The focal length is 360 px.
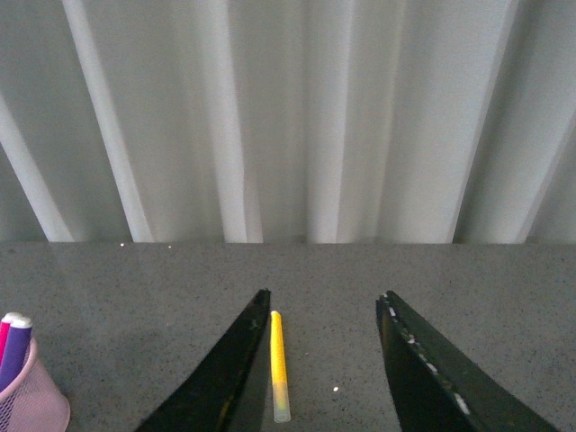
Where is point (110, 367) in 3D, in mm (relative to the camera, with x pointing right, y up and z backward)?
(-196, -162, -391)

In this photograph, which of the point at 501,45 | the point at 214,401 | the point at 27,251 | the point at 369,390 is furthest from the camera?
the point at 27,251

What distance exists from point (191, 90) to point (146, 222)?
0.218 meters

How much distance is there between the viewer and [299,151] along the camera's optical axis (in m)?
0.527

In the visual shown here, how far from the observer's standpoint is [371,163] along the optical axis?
53.6 cm

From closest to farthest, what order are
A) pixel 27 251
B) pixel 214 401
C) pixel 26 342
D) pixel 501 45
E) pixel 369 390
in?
pixel 214 401, pixel 26 342, pixel 369 390, pixel 501 45, pixel 27 251

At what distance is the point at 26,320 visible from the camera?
284 millimetres

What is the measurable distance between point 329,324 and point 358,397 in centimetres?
9.7

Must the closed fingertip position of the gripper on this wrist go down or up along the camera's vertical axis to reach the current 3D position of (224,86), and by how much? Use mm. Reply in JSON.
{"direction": "up", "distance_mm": 190}

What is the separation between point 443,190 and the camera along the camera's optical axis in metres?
0.533

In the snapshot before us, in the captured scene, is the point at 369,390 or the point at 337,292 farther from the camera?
the point at 337,292

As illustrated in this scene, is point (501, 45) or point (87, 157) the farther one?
point (87, 157)

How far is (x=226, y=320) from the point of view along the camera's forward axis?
0.446 metres

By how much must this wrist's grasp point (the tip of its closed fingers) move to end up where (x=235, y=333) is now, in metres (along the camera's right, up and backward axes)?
(-0.020, -0.002, 0.022)

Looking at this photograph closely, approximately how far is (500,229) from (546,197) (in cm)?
8.7

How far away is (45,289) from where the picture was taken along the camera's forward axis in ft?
1.647

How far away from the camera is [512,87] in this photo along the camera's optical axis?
48.0cm

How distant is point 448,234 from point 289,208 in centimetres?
25.9

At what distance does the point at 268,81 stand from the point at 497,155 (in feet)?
1.154

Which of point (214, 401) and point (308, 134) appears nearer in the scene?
point (214, 401)

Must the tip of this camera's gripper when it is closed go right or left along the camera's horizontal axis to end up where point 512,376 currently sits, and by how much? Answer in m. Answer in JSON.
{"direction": "right", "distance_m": 0.228}

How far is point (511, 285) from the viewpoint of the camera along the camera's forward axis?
49.2 centimetres

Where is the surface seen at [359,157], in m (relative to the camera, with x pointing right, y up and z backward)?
(0.102, 0.091, -0.517)

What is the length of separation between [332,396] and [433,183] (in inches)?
13.31

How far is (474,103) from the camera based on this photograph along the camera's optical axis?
0.457m

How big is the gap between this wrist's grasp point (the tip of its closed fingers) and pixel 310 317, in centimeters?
36.2

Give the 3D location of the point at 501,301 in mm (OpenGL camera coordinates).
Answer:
(280, -106, -467)
